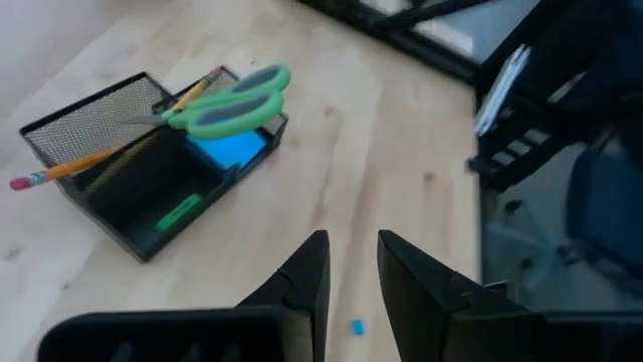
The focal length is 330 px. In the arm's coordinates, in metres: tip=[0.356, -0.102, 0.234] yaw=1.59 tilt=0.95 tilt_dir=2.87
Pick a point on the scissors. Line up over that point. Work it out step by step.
Scissors: at (226, 101)
Where the gripper would land: (238, 330)
Gap right in the image ≈ -0.050 m
Gap up in the image ≈ 0.124 m
Image right, in the arm's axes = (cos(yaw), sin(yaw)) = (cos(1.59), sin(1.59)) = (-0.019, 1.000)
Image up, in the arm's axes = (-sin(yaw), cos(yaw)) = (-1.000, -0.019)
Move = gap right × image right + gap up × image up = -0.050 × (-0.019, 1.000) + 0.124 × (-1.000, -0.019) = (-0.123, -0.052) m
Target = tip + move = (0.356, -0.102) + (-0.123, -0.052) = (0.233, -0.154) m
Length of the move = √((-0.123)² + (-0.052)²) = 0.134 m
Already lined up (within 0.02 m)? 0.134 ≥ 0.02, so no
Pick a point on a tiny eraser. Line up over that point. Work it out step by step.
Tiny eraser: at (356, 325)
Where the gripper would land: (238, 330)
Gap right in the image ≈ 0.118 m
Gap up in the image ≈ 0.009 m
Image right, in the arm's axes = (cos(yaw), sin(yaw)) = (cos(1.59), sin(1.59)) = (-0.019, 1.000)
Image up, in the arm's axes = (-sin(yaw), cos(yaw)) = (-1.000, -0.019)
Move = gap right × image right + gap up × image up = 0.118 × (-0.019, 1.000) + 0.009 × (-1.000, -0.019) = (-0.011, 0.118) m
Target = tip + move = (0.356, -0.102) + (-0.011, 0.118) = (0.345, 0.016) m
Length of the move = √((-0.011)² + 0.118²) = 0.119 m
Already lined up (within 0.02 m)? 0.119 ≥ 0.02, so no
